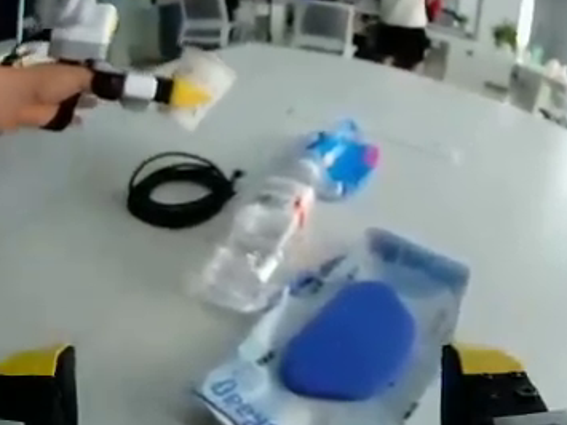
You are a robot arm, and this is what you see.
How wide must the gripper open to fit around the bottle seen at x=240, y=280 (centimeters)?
5.0 centimetres
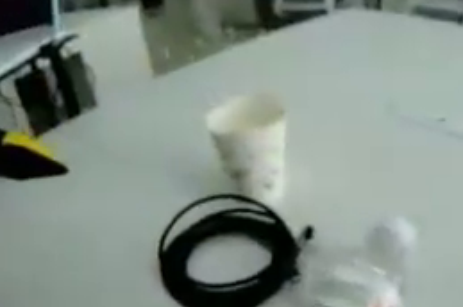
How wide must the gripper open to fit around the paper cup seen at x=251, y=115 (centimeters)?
5.7 centimetres
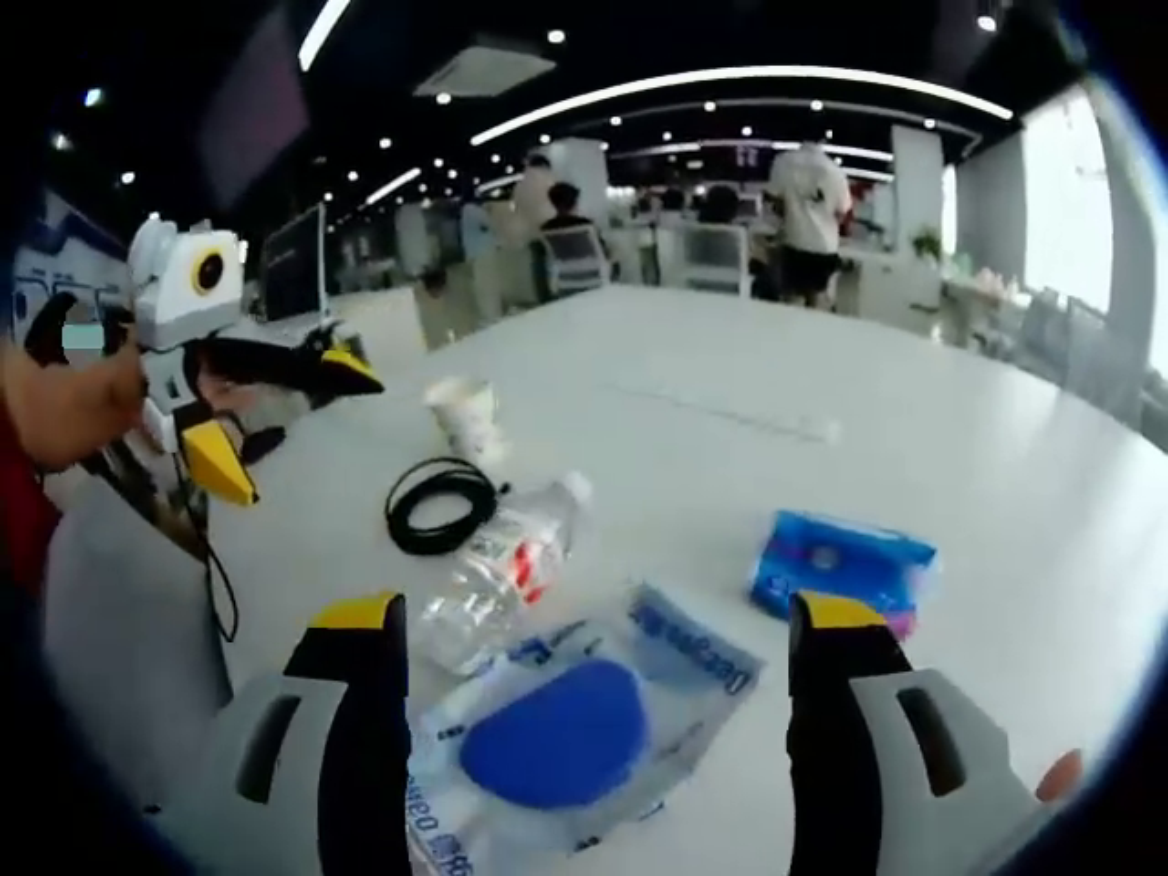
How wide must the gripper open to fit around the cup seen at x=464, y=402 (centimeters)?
6.0 centimetres
